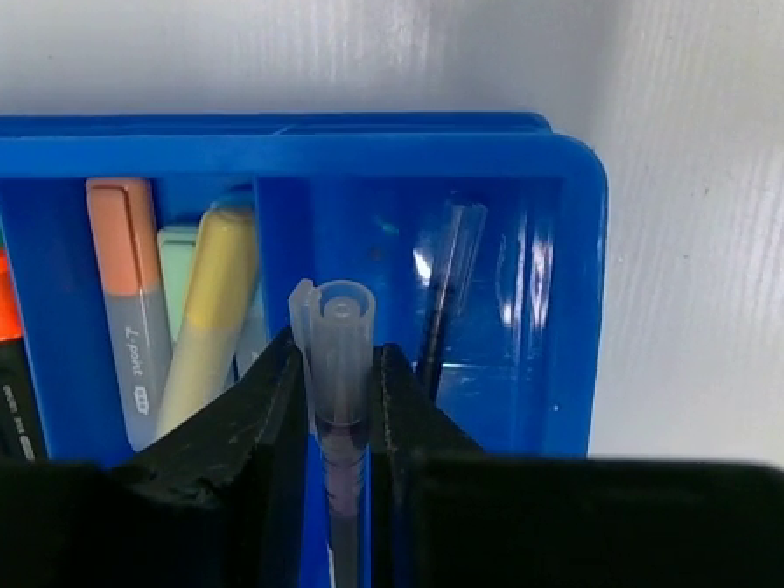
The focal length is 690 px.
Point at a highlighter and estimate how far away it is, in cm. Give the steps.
Pixel: (119, 202)
Opposite edges: (107, 316), (165, 308)
Size in the image = sqrt((165 - 107)^2 + (316 - 308)^2) = 59 px
Physical size: about 2.2 cm
Distance from the camera = focal length * physical size / size in the image = 690 * 2.2 / 59 = 25.7 cm
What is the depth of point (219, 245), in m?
0.22
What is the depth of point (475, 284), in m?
0.25
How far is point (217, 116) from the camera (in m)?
0.25
